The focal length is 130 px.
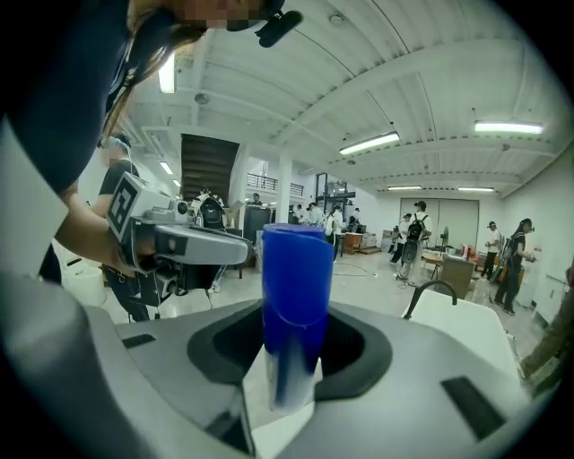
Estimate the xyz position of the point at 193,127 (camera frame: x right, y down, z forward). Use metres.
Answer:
(-1.787, -1.988, 1.839)

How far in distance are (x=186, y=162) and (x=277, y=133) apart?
7.779 ft

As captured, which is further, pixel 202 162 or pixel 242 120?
pixel 202 162

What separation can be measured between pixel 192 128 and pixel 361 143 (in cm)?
320.4

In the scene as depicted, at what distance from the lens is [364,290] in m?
2.076

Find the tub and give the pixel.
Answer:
(471, 337)

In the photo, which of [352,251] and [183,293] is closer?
[183,293]

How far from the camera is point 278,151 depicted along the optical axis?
9.738 ft

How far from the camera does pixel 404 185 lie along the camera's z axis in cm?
386.9

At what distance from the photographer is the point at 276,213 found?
3264mm

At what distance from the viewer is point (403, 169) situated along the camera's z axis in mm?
3206

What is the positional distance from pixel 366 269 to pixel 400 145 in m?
3.124

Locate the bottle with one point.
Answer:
(293,295)

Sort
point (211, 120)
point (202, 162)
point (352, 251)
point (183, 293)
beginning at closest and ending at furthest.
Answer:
point (183, 293) → point (211, 120) → point (202, 162) → point (352, 251)

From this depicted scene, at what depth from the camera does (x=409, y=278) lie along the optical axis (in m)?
2.454

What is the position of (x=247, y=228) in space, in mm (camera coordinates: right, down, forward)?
(-958, -117, 3059)

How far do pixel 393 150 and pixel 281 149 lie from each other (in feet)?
8.883

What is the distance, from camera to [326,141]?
2580 millimetres

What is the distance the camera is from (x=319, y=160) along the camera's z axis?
141.53 inches
